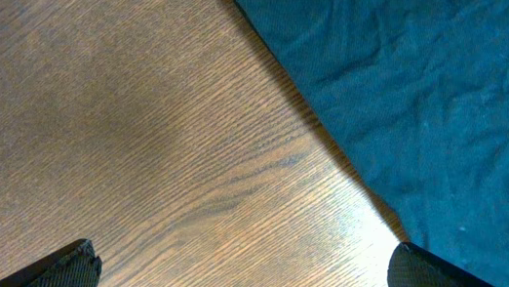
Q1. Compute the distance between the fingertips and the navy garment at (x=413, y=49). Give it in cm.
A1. 16.2 centimetres

